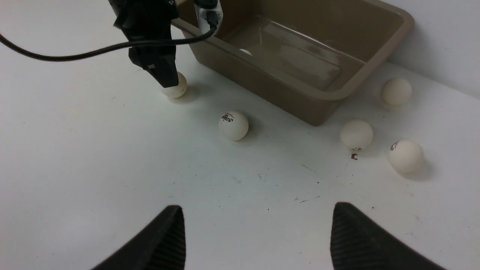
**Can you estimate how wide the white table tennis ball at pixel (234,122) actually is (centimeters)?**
Around 3.9cm across.

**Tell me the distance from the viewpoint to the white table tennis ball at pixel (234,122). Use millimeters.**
The white table tennis ball at pixel (234,122) sits about 435mm away.

